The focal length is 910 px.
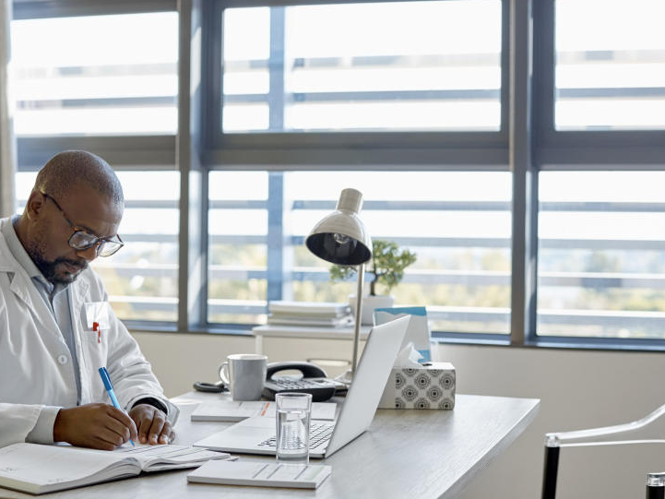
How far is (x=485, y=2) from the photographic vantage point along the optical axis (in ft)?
12.5

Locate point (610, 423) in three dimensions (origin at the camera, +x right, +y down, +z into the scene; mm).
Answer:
(1044, 656, 3441)

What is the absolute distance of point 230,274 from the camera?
4.05 meters

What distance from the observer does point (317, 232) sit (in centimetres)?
218

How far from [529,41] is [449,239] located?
0.85 meters

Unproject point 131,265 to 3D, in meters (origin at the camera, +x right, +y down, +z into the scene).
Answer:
(-0.91, 0.07, 4.12)

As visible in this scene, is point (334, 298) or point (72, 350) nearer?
point (72, 350)

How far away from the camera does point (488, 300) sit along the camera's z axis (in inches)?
148

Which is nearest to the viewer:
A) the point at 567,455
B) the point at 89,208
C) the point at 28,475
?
the point at 28,475

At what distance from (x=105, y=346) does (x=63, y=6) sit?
7.96 ft

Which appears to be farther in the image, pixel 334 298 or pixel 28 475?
pixel 334 298

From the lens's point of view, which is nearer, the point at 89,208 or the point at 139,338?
the point at 89,208

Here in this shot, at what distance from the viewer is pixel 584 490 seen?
345 centimetres

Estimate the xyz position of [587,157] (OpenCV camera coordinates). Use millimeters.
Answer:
(1015, -368, 3647)

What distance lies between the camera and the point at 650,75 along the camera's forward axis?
364 cm

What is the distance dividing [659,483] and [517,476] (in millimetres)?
1707

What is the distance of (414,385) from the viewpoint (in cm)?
218

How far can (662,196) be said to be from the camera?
363 centimetres

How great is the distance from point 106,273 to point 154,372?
0.57m

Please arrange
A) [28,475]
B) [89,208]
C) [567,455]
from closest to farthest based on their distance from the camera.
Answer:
[28,475], [89,208], [567,455]

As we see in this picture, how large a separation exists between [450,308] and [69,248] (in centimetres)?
208

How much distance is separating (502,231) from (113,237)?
6.78ft

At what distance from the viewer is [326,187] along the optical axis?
396 centimetres
